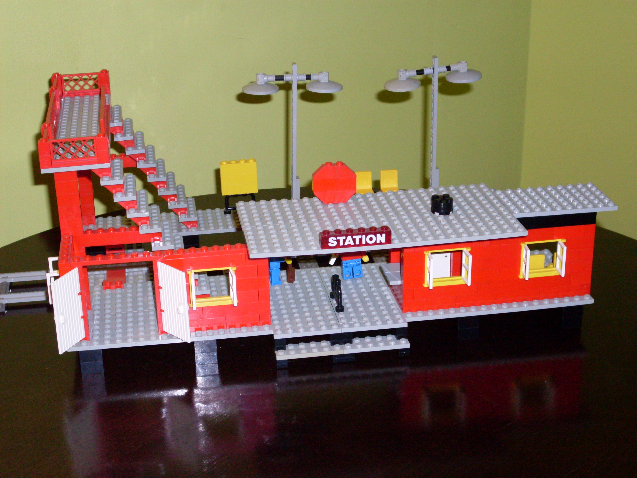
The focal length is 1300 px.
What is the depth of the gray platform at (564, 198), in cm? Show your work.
Edge pixels: (504, 204), (606, 196)
Actual size: about 7.6 cm
Size in the image = sqrt((606 - 504)^2 + (204 - 196)^2) = 102 px
Depth = focal length * actual size / size in the image = 1300 * 7.6 / 102 = 96.9 cm
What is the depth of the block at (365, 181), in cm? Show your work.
Edge pixels: (364, 171), (364, 193)
Actual size: about 2.1 cm
Size in the image = 193 - 171 = 22 px
Depth = focal length * actual size / size in the image = 1300 * 2.1 / 22 = 124.1 cm
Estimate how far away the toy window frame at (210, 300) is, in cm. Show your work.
Edge pixels: (190, 288), (236, 288)
Actual size: about 3.3 cm
Size in the image = 236 - 190 = 46 px
Depth = focal length * actual size / size in the image = 1300 * 3.3 / 46 = 93.3 cm
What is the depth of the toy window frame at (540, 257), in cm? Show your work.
Edge pixels: (520, 259), (566, 259)
Actual size: about 3.4 cm
Size in the image = 566 - 520 = 46 px
Depth = focal length * actual size / size in the image = 1300 * 3.4 / 46 = 96.1 cm
